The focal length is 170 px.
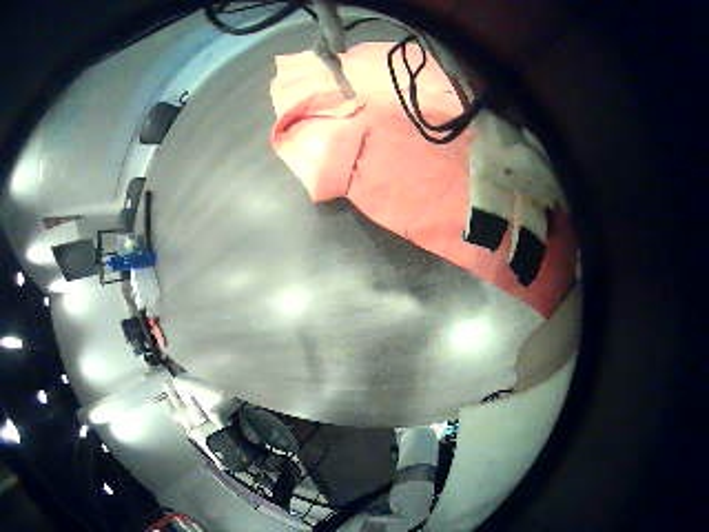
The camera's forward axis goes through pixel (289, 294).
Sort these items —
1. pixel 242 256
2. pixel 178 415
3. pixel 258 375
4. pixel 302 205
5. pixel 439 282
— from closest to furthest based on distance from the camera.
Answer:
pixel 439 282 < pixel 302 205 < pixel 242 256 < pixel 258 375 < pixel 178 415

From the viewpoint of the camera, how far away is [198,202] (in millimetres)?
375

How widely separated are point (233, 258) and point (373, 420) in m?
0.422

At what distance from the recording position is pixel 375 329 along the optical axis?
0.214m

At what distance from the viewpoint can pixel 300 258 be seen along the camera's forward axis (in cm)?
25.5

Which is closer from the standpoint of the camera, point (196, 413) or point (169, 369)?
point (196, 413)

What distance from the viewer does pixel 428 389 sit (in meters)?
0.180

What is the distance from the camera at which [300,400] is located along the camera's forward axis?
0.319 metres

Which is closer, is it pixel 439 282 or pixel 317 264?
pixel 439 282

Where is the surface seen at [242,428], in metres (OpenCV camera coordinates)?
(-0.384, 1.124, 1.120)

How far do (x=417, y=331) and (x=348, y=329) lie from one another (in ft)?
0.320

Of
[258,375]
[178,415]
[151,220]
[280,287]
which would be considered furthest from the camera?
[178,415]

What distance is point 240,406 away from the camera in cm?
127.9

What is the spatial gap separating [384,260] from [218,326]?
1.343 ft

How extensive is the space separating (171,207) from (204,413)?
2.325 meters

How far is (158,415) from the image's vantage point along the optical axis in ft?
8.572

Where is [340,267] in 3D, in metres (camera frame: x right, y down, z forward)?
(0.072, -0.039, 0.225)

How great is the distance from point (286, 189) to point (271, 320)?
0.233m

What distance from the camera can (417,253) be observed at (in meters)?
0.168

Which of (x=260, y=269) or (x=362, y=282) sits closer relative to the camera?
(x=362, y=282)

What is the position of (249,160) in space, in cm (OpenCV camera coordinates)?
(-7.7, -26.6, 26.5)

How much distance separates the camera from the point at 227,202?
31.7cm

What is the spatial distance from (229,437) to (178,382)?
154.4 cm
